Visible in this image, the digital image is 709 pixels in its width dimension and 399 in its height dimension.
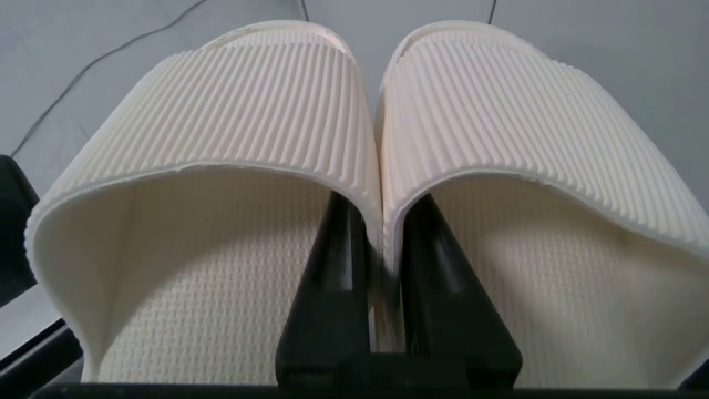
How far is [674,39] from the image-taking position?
0.20 m

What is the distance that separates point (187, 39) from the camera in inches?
40.66

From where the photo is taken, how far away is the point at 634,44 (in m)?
0.22

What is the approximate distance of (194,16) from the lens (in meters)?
1.07

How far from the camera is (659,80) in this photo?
0.22 m

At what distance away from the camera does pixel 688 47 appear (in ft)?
0.67
